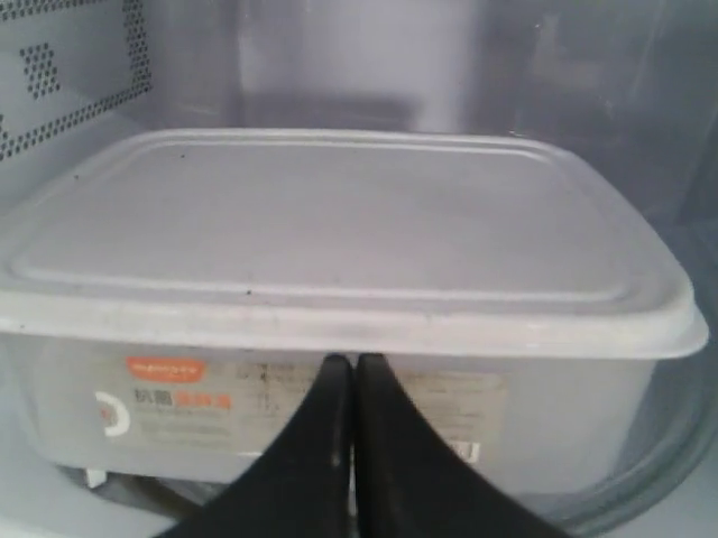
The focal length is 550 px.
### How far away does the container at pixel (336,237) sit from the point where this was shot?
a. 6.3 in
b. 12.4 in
a. 6.3 in

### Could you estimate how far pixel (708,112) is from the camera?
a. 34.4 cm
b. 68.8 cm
a. 34.4 cm

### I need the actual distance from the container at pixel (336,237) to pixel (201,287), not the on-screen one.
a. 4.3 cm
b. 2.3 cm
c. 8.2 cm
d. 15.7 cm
a. 4.3 cm

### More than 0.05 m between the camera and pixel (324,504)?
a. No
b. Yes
b. Yes

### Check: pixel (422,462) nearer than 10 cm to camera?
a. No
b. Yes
b. Yes

